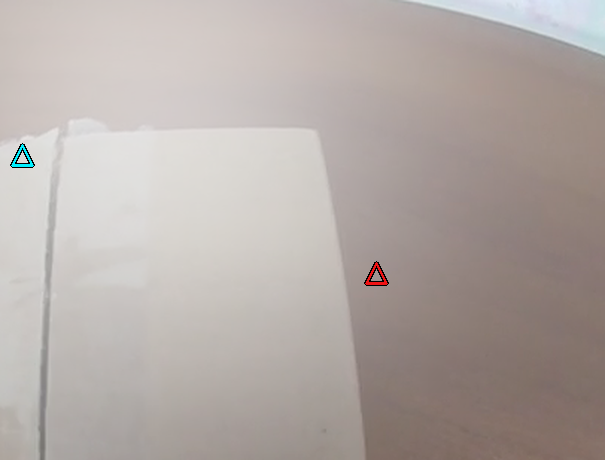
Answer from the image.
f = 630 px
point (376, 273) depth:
31.8 centimetres
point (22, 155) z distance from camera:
16.5 centimetres
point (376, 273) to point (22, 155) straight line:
19.7 centimetres
